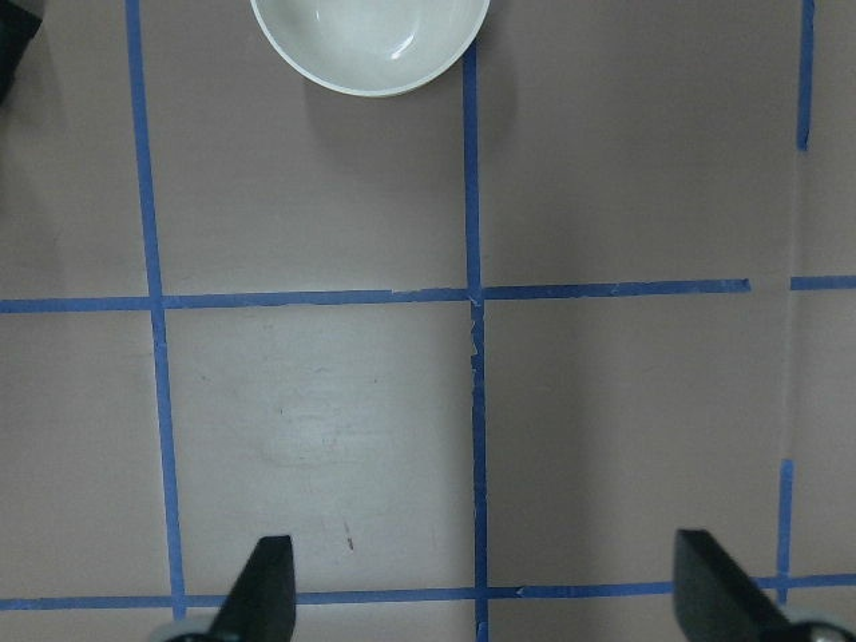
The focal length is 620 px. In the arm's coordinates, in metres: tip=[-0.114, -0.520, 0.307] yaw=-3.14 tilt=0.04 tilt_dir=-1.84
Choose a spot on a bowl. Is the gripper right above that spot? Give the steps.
Bowl: at (361, 47)
Where the gripper would land: (446, 369)
Error right in the picture ≈ -0.058 m
Error up in the picture ≈ 0.237 m
Picture right, in the arm's axes = (cos(yaw), sin(yaw)) = (cos(-3.14), sin(-3.14)) = (-1.000, -0.002)
Picture up, in the arm's axes = (-sin(yaw), cos(yaw)) = (0.002, -1.000)
Move = error right * picture right + error up * picture up = -0.058 * (-1.000, -0.002) + 0.237 * (0.002, -1.000) = (0.058, -0.237) m
New position = tip + move = (-0.114, -0.520) + (0.058, -0.237) = (-0.056, -0.757) m
Length of the move = sqrt(0.058^2 + (-0.237)^2) = 0.244 m
Lined up (within 0.02 m)? 0.244 >= 0.02, so no
